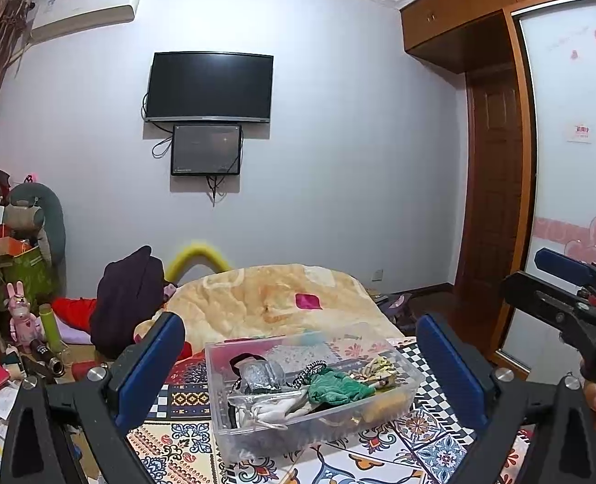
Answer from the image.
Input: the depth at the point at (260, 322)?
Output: The depth of the point at (260, 322) is 32.4in.
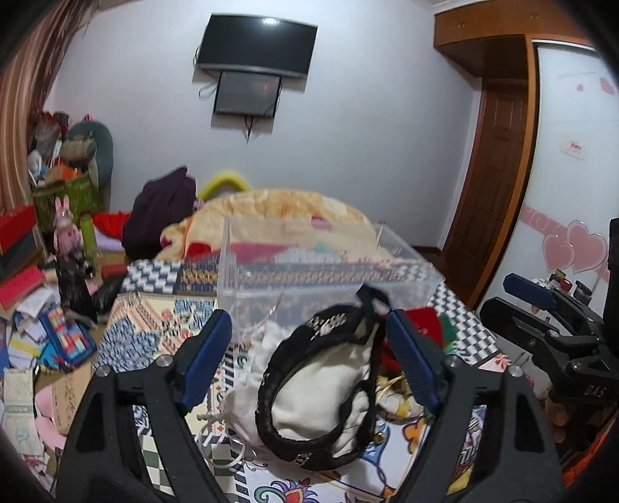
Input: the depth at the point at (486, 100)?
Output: The depth of the point at (486, 100) is 59.4in.
